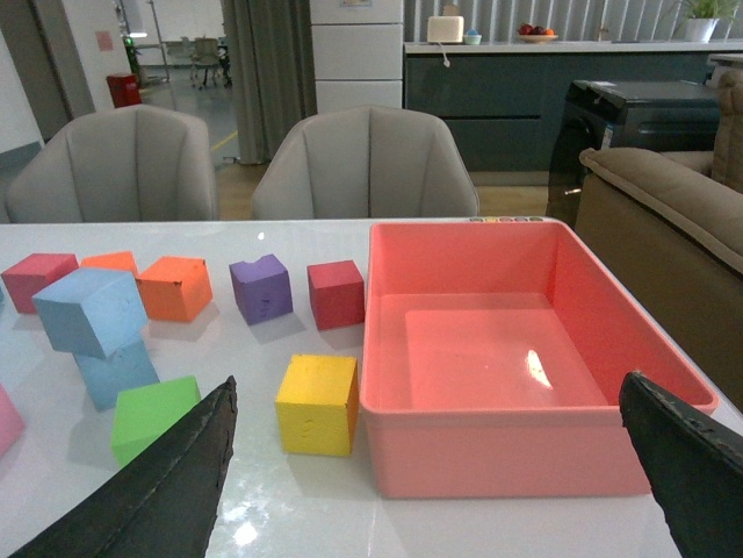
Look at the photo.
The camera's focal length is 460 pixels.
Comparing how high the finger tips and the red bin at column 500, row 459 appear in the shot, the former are higher.
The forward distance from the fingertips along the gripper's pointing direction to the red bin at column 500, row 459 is 151 mm.
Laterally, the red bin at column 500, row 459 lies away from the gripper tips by 85 mm right.
